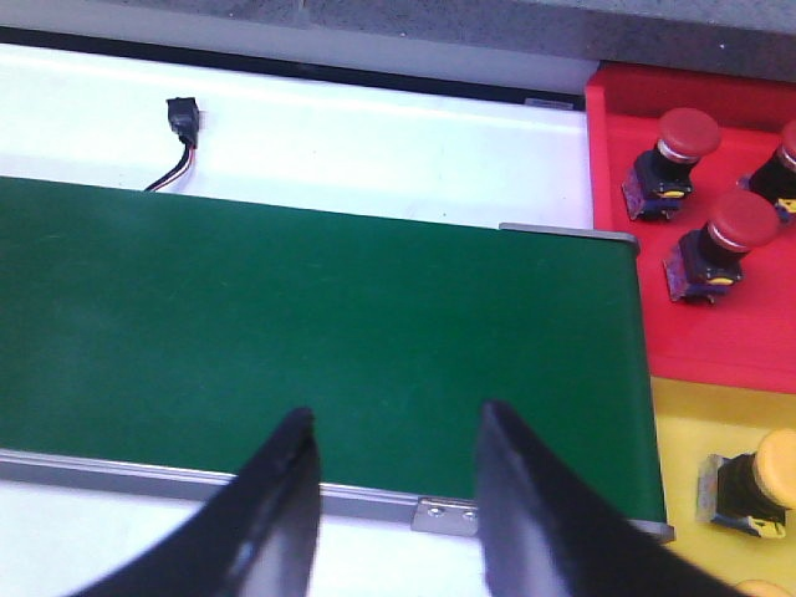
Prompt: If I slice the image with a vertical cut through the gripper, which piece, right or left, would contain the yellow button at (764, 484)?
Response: Right.

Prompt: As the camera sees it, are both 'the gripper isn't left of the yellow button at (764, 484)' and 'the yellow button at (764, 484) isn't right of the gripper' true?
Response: No.

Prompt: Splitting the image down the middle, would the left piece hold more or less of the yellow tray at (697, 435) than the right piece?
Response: Less.

